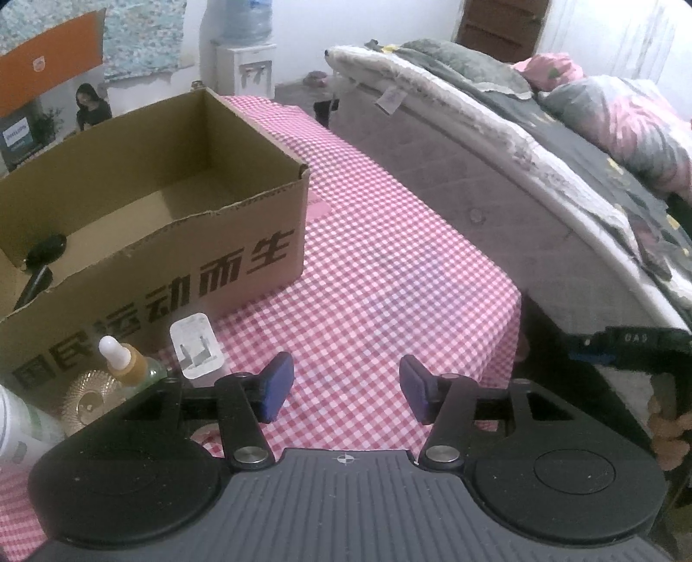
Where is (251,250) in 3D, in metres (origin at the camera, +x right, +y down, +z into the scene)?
(-0.066, -0.024, 0.209)

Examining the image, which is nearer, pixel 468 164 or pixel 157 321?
pixel 157 321

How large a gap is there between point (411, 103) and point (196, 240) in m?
0.56

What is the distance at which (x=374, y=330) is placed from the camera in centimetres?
25.8

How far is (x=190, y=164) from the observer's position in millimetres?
331

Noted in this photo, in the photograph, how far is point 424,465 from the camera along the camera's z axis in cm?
6.1

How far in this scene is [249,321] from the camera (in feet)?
0.81

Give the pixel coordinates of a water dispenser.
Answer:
(247, 65)

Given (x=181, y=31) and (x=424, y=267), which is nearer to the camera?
(x=424, y=267)

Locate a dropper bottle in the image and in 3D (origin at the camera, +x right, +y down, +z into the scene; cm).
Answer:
(126,363), at (-11.2, 3.9, 13.1)

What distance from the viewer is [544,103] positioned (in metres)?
0.76

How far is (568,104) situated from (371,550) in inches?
41.63

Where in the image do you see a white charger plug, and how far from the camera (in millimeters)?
(197, 346), 180 millimeters

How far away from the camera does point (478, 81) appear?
630 millimetres

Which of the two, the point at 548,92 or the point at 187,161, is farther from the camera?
the point at 548,92

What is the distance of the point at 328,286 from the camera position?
0.913ft

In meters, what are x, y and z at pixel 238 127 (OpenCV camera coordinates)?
(-0.095, -0.135, 0.242)

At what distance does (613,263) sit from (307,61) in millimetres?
2008

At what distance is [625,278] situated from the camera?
370 millimetres

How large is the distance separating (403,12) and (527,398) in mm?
2639

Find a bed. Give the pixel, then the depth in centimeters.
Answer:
[498,182], 51.3 centimeters

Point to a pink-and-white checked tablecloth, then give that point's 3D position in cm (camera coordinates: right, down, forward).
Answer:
(389, 268), at (3.7, -1.6, 30.1)

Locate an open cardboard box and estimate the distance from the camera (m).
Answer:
[182, 242], 0.163 m
